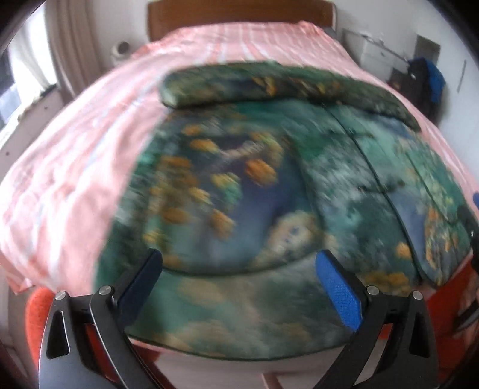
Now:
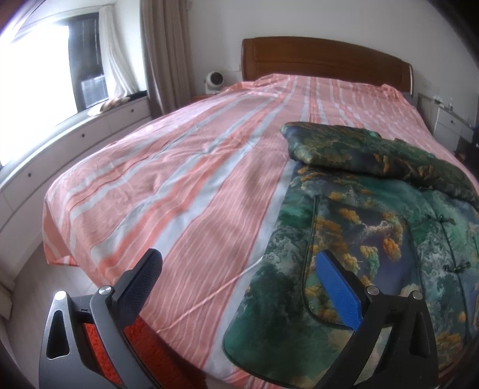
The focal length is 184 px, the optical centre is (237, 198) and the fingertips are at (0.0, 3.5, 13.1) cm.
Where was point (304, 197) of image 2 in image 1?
[155, 141]
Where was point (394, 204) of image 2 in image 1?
[275, 123]
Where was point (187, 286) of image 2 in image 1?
[75, 256]
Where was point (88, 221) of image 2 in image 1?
[15, 232]
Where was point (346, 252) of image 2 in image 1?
[193, 186]
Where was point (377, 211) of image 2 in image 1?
[245, 133]
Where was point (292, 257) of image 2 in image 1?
[133, 205]
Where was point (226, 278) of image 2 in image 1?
[97, 240]
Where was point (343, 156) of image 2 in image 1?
[213, 88]
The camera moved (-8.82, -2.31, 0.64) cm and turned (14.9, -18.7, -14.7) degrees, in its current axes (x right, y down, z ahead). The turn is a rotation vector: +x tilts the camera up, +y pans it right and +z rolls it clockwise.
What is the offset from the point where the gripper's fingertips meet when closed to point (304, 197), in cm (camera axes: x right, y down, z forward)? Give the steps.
Same point in image 1: (155, 141)
Lens distortion: too large to triangulate
Depth by eye ≈ 20.0 cm
Right of the camera ≈ 7.6 cm
Down from the camera ≈ -0.2 cm
Offset = (right, down, depth) − fingertips = (7.6, -0.2, 20.0) − (0.0, 3.5, 13.1) = (7.6, -3.7, 6.9) cm
If I closed now, would that point be between the fingertips? no
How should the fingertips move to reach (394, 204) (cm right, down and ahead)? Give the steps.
Same point in image 1: (275, 123)
Lens distortion: too large to triangulate
Depth by eye ≈ 18.1 cm
Right of the camera ≈ 21.3 cm
Down from the camera ≈ 0.8 cm
Offset = (right, down, depth) − fingertips = (21.3, 0.8, 18.1) − (0.0, 3.5, 13.1) = (21.3, -2.7, 5.0) cm
If I closed now, would that point be between the fingertips? no
